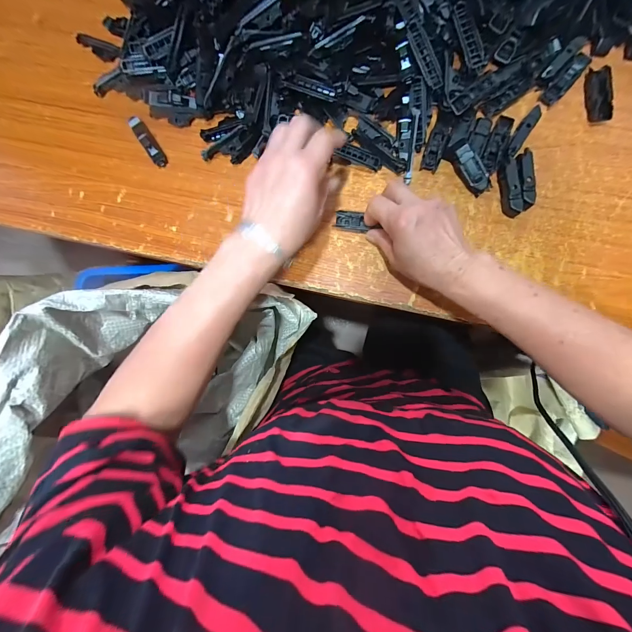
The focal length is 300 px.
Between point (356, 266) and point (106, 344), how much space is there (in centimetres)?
31.9

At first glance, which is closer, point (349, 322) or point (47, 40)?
point (47, 40)

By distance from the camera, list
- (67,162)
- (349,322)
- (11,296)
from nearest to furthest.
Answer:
(67,162) < (11,296) < (349,322)

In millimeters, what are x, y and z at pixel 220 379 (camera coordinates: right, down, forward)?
(-125, 83, 391)

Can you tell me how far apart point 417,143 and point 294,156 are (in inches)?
7.72

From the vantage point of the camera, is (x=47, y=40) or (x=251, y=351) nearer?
(x=251, y=351)

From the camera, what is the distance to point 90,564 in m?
0.154

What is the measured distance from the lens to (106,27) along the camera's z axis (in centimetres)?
41.8

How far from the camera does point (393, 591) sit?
0.150 metres

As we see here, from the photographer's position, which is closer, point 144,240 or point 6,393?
point 6,393

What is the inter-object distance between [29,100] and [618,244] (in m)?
0.800

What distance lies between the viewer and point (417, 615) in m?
0.140

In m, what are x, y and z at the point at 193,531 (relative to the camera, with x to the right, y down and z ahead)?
(-0.073, 0.128, 0.178)

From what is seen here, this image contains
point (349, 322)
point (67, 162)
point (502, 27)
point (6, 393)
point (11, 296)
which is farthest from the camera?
point (349, 322)

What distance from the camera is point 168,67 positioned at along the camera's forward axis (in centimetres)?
38.7

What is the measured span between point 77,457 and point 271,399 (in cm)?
24.1

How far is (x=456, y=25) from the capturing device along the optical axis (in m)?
0.348

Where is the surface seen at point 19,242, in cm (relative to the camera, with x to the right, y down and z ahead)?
(-104.4, -26.0, 106.0)

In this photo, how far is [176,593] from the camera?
148mm

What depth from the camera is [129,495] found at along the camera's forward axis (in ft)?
0.628

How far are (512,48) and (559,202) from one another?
7.42 inches

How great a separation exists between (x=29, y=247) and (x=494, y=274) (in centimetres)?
144.2

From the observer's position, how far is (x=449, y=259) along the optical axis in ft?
0.960
